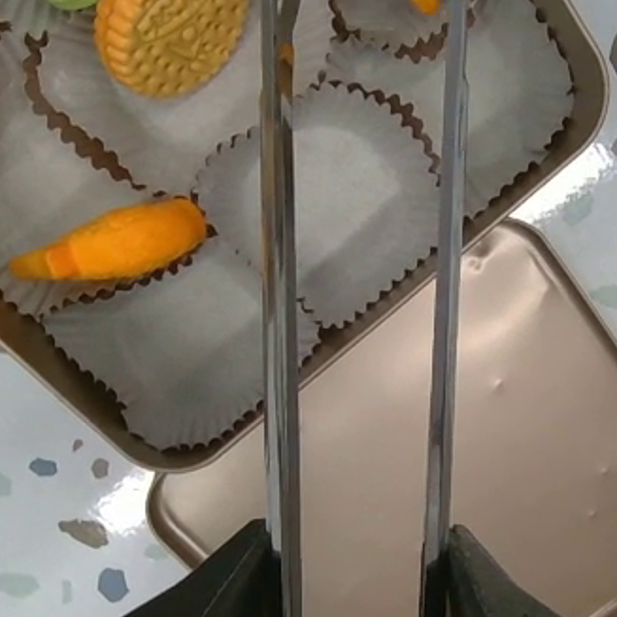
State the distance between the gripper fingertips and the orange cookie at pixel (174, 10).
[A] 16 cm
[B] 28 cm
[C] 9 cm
[A] 16 cm
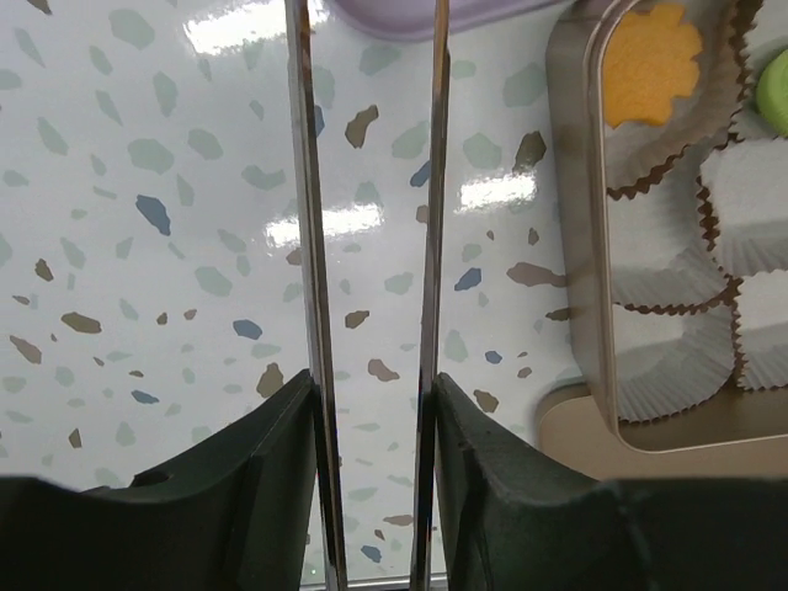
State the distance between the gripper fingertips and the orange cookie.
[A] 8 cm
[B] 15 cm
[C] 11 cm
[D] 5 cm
[B] 15 cm
